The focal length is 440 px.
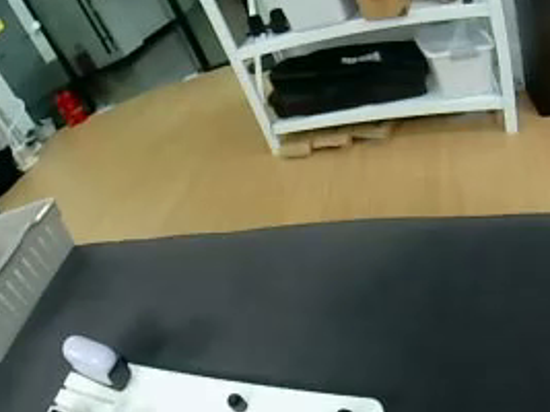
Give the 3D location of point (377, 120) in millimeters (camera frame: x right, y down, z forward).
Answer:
(479, -415, 2002)

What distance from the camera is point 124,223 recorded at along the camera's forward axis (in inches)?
86.24

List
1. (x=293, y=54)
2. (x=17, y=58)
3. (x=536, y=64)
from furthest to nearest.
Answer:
(x=17, y=58) → (x=293, y=54) → (x=536, y=64)

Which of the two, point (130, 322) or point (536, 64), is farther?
point (536, 64)

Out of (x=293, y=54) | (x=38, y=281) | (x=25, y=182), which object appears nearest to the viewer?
(x=38, y=281)

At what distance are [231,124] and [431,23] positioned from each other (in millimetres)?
1344

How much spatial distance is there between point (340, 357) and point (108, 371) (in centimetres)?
18.0

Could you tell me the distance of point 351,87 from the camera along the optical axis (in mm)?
1918

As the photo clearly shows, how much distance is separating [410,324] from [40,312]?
450mm

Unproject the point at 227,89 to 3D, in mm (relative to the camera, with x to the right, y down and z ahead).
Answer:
(-350, -900, 3249)

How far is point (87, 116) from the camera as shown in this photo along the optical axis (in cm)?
446.8

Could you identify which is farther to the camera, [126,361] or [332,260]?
[332,260]

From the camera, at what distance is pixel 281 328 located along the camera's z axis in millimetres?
336

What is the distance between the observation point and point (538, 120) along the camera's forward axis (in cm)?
170.0

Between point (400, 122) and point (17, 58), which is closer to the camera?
point (400, 122)

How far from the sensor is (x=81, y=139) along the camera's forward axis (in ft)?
12.768

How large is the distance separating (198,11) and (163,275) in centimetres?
369.0

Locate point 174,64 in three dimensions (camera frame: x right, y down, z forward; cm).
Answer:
(-93.9, -138.8, 397.9)

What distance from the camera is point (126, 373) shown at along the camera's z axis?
13.01 inches

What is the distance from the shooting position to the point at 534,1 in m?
1.434

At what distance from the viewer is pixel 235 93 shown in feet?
10.171

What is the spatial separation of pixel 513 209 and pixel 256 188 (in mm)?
1098

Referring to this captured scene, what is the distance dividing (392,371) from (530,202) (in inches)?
53.06
